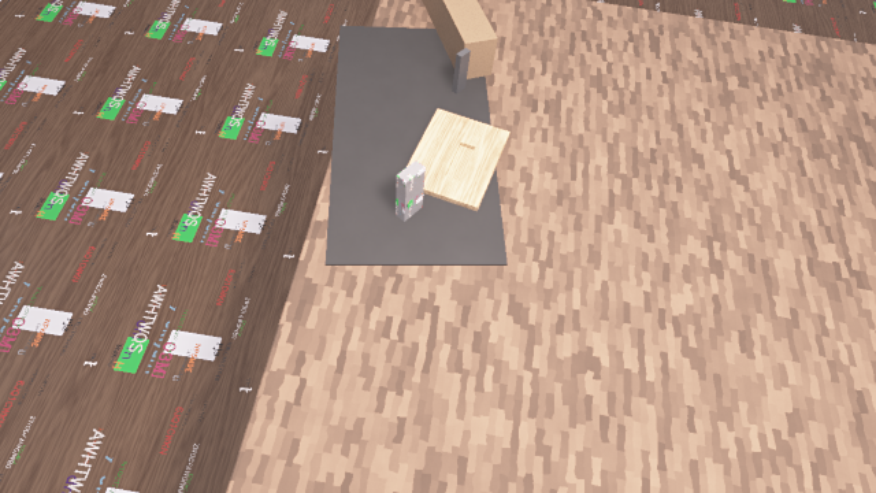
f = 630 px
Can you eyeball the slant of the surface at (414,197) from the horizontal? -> Approximately 90°
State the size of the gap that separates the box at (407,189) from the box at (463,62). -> Approximately 0.21 m
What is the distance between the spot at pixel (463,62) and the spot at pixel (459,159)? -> Approximately 0.14 m
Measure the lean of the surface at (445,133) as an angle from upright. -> Approximately 90°
